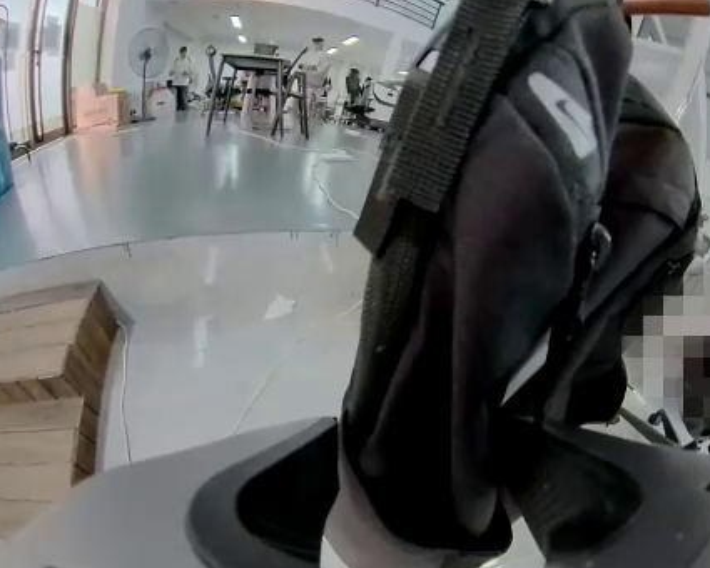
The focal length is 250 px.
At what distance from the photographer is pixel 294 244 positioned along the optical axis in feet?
2.766

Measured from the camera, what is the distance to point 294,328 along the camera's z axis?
0.844 meters

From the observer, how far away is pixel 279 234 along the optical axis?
32.35 inches

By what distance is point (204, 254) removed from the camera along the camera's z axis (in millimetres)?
751

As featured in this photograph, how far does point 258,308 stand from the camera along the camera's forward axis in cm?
86.9
